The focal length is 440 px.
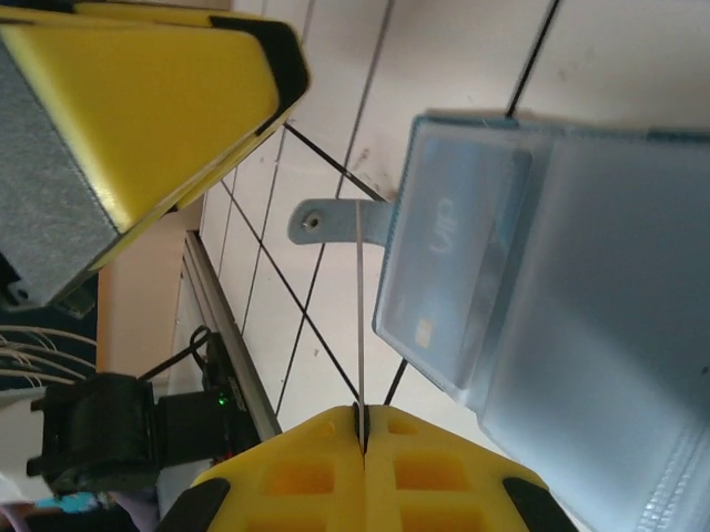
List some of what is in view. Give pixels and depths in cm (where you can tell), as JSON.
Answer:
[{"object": "holder", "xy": [599, 299], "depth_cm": 11.4}, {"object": "thin credit card", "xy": [361, 310]}, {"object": "pale card", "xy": [453, 264], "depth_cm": 16.2}]

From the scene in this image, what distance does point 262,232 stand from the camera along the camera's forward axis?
1.202 ft

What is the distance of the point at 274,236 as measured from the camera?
0.34 m

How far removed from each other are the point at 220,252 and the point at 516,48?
390 mm

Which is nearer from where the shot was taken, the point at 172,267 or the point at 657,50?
the point at 657,50

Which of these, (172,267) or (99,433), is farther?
(172,267)

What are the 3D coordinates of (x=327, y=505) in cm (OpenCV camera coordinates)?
(-0.4, 3.1, 5.7)

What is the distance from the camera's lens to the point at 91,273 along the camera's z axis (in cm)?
9.9

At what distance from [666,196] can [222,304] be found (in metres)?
0.44

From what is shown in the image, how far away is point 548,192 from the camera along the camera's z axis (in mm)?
128

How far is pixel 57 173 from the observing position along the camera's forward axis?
0.254 ft

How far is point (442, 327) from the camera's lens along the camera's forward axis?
0.549ft

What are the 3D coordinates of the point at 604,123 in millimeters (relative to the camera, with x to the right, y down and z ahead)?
(73, -43, 126)

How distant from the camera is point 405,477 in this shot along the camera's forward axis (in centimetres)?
7.1

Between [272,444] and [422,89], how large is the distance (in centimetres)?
17.0

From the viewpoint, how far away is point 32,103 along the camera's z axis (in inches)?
2.80

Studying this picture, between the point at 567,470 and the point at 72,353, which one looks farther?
the point at 72,353

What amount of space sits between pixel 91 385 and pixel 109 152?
0.34m
